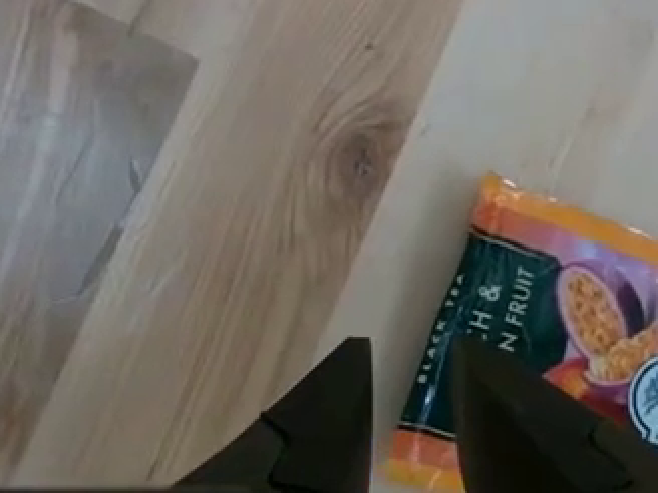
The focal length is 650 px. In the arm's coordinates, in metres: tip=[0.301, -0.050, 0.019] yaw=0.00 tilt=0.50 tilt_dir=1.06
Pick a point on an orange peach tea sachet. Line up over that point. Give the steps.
Orange peach tea sachet: pixel (622, 317)
Going straight down, the gripper lands at: (374, 356)
Offset right in the image: about 0.054 m
Offset up in the image: about 0.008 m
Image right, in the arm's axes = (cos(yaw), sin(yaw)) = (cos(0.00), sin(0.00)) = (1.000, 0.000)
Image up, in the arm's axes = (-sin(yaw), cos(yaw)) = (0.000, 1.000)
Move = offset right * image right + offset up * image up = 0.054 * (1.000, 0.000) + 0.008 * (0.000, 1.000) = (0.054, 0.008) m
Target = tip + move = (0.301, -0.050) + (0.054, 0.008) = (0.355, -0.042) m
Length of the move = sqrt(0.054^2 + 0.008^2) = 0.055 m
Lined up to begin with (within 0.02 m)? 0.055 >= 0.02, so no
